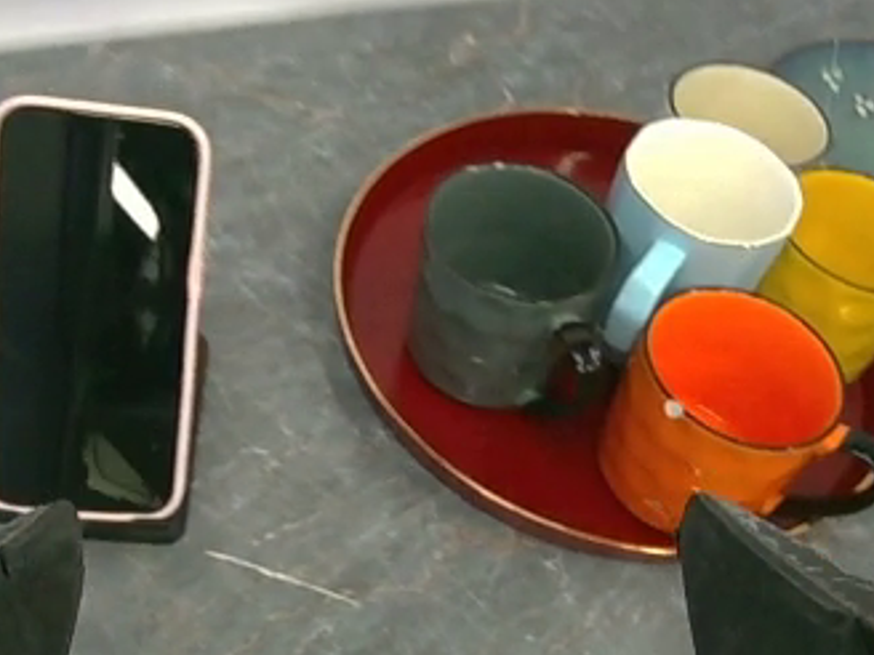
Compared with the orange cup at [728, 403], the dark grey cup at [520, 248] sits to the left in the photo.
From the phone at [94, 185], the jaws are off to the right as seen in the photo.
Sliding the dark grey cup at [520, 248] over to the orange cup at [728, 403] would move it in the image in this vertical direction: down.
Against the dark grey cup at [520, 248], in depth from the camera, the phone at [94, 185] is closer.
